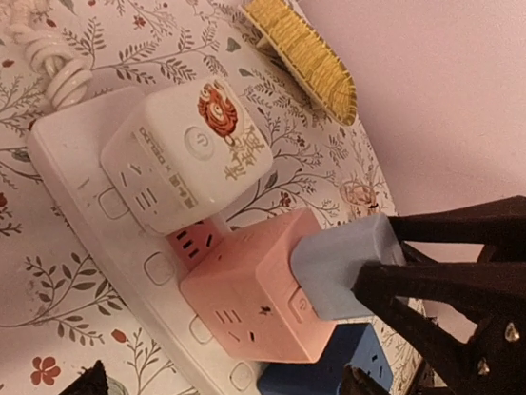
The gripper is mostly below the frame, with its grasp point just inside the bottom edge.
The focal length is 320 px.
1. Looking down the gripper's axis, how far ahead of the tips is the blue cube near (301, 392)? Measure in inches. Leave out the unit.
1.7
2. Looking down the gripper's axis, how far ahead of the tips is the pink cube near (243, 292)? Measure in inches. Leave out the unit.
2.0
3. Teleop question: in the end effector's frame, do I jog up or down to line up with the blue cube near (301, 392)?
down
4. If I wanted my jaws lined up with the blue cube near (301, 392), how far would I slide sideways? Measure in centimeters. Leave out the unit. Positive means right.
4.3
